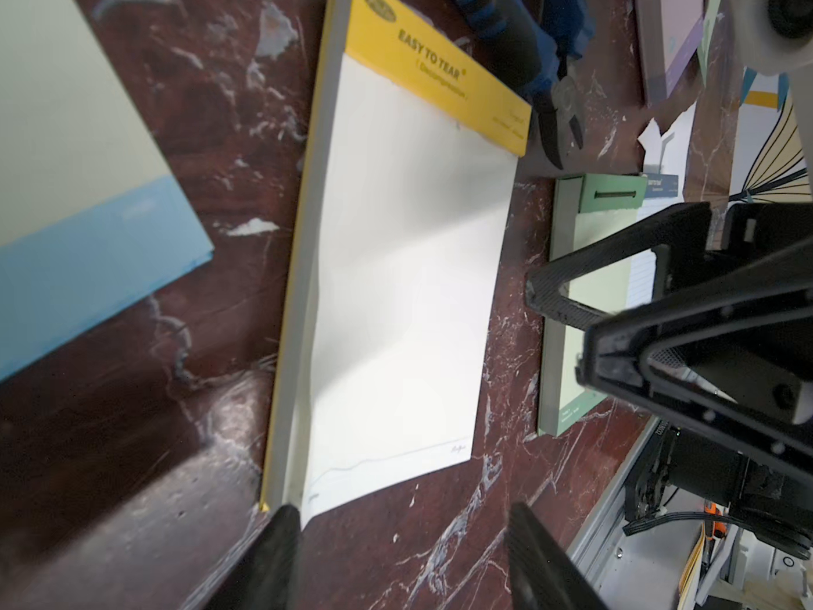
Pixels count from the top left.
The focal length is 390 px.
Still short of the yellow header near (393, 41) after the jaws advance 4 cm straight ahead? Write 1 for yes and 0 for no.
1
